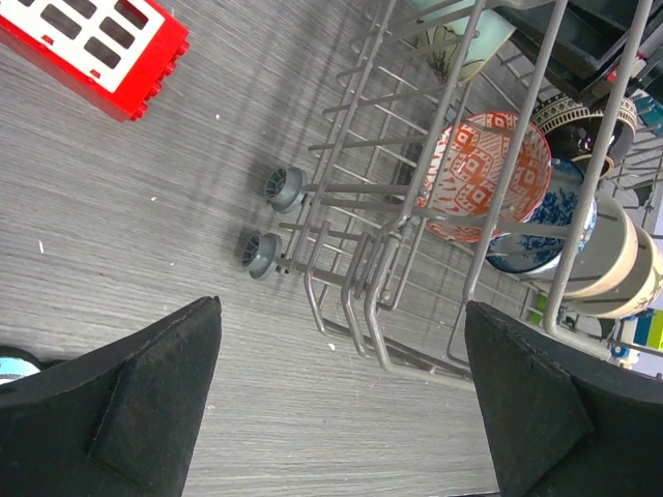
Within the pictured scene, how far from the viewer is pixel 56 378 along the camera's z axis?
0.081 metres

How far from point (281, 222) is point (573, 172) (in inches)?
10.29

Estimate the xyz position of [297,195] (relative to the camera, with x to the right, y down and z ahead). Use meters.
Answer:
(-0.024, -0.038, 0.322)

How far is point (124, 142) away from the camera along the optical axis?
0.286 metres

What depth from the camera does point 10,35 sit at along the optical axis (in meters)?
0.230

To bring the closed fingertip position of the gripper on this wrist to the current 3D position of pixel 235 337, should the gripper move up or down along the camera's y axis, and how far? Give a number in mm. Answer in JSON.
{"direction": "down", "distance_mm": 49}

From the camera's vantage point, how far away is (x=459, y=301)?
489mm

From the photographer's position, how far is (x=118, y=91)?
0.828 ft

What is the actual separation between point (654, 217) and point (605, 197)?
49.1 centimetres

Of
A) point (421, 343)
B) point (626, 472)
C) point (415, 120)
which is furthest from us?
point (421, 343)

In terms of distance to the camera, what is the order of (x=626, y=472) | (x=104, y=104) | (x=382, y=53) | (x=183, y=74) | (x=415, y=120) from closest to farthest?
1. (x=626, y=472)
2. (x=104, y=104)
3. (x=183, y=74)
4. (x=382, y=53)
5. (x=415, y=120)

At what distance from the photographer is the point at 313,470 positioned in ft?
1.307

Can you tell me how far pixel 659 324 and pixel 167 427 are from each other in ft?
2.713

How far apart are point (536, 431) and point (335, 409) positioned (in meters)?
0.336

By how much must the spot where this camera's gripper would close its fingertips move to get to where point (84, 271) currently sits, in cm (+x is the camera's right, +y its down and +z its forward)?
(-15.6, -0.4, 13.2)

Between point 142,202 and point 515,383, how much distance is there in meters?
0.263

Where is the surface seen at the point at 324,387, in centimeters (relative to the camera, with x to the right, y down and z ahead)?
(-0.5, 12.3, 39.6)

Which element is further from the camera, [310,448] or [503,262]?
[503,262]

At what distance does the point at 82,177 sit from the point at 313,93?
0.180 m

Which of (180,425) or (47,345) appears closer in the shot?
(180,425)

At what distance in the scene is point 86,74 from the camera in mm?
242

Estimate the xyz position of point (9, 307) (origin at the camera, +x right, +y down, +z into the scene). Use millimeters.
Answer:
(-184, 34, 261)

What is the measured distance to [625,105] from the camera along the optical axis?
41.9cm

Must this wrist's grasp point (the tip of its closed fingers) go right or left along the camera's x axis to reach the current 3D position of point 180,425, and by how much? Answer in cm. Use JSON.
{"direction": "left", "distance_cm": 4.1}

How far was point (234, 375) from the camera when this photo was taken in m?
0.345

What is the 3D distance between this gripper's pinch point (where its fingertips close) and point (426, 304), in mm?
326

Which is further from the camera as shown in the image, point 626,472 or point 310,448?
point 310,448
